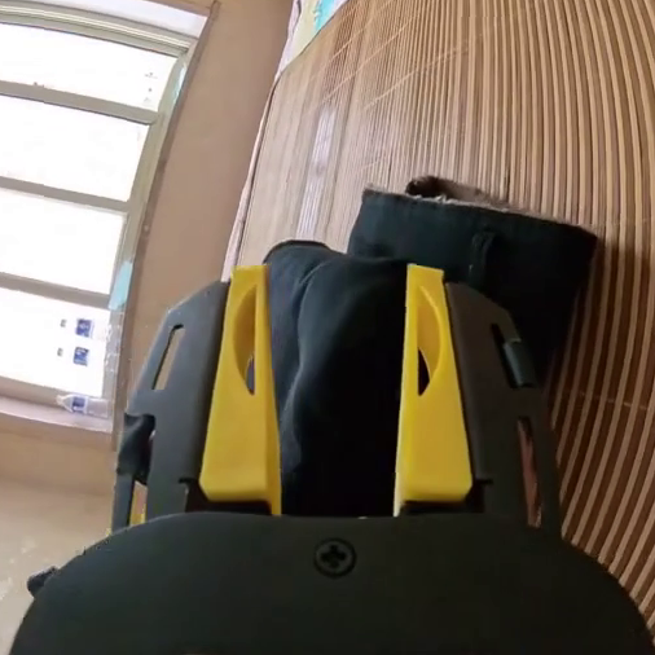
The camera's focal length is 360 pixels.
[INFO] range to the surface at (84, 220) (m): 1.81
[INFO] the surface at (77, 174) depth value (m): 1.74
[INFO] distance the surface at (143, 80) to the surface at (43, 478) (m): 2.55
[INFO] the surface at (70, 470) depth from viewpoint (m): 1.80
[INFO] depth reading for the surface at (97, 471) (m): 1.87
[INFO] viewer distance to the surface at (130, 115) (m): 1.78
